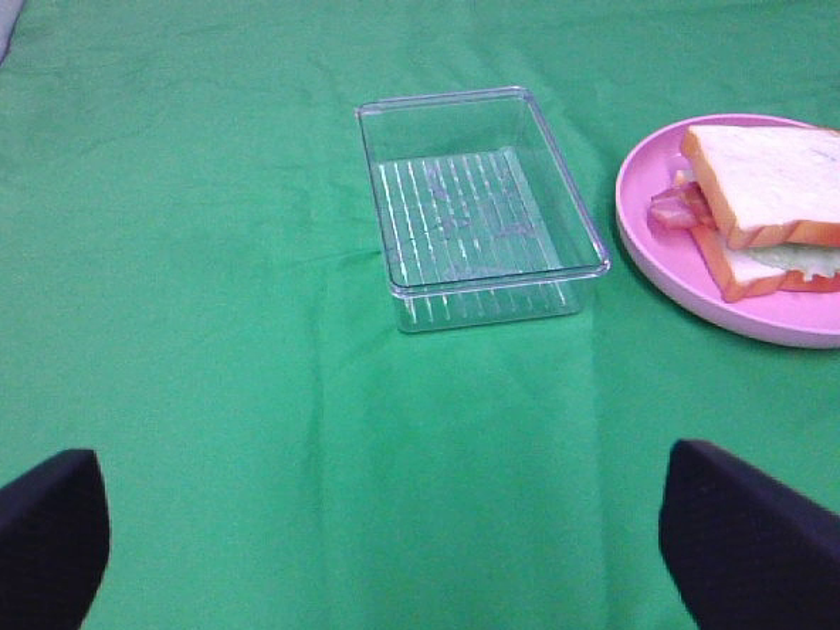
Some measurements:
1. how far is the hand from the bread at <769, 178> at the finger tips
In inches, please.
17.0 in
